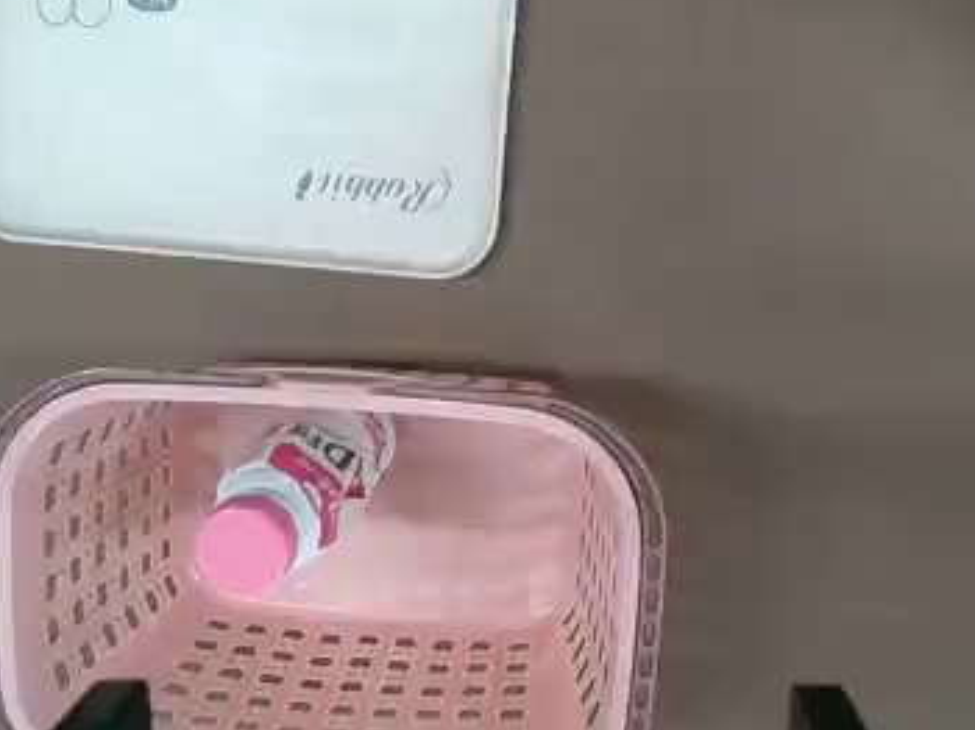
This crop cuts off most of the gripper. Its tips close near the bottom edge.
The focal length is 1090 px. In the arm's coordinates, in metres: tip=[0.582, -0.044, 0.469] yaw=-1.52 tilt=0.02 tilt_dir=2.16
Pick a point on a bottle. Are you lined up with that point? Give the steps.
Bottle: pixel (285, 502)
Spot straight below the gripper: (546, 326)
Offset right in the image ≈ -0.106 m
Offset up in the image ≈ -0.053 m
Image right, in the arm's axes = (cos(yaw), sin(yaw)) = (cos(-1.52), sin(-1.52)) = (0.051, -0.999)
Image up, in the arm's axes = (-sin(yaw), cos(yaw)) = (0.999, 0.051)
Move = offset right × image right + offset up × image up = -0.106 × (0.051, -0.999) + (-0.053) × (0.999, 0.051) = (-0.058, 0.103) m
New position = tip + move = (0.582, -0.044) + (-0.058, 0.103) = (0.524, 0.059) m
Distance to move = √((-0.058)² + 0.103²) = 0.118 m
Lined up (within 0.02 m)? 0.118 ≥ 0.02, so no
